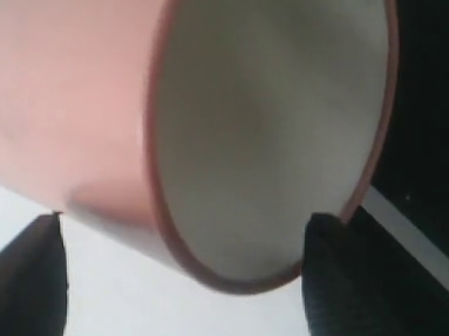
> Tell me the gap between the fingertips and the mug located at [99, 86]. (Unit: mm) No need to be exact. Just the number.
42
